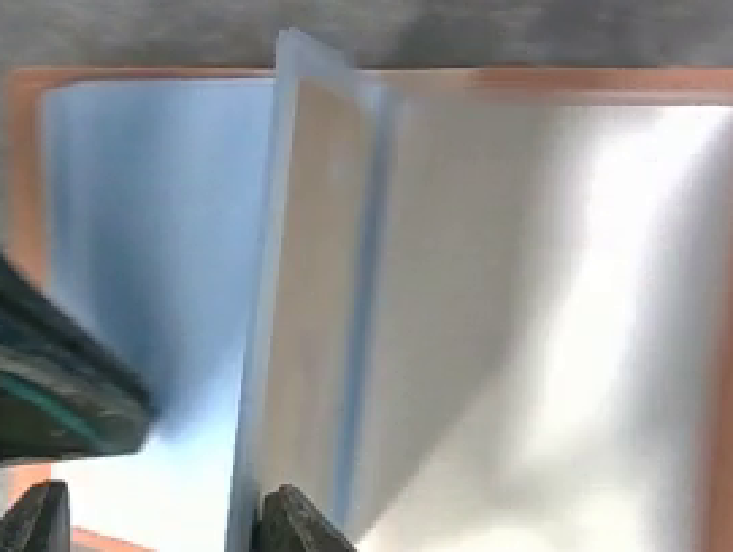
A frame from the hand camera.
Looking at this photo, would you say the upright sleeve @ (304, 271) is nearer to the camera than the point at (125, 79)? Reply YES or NO.
YES
Camera distance of the point at (371, 31)?
200 mm
Between the point at (453, 71) and the point at (87, 4), which is further from where the shot was taken?
The point at (87, 4)
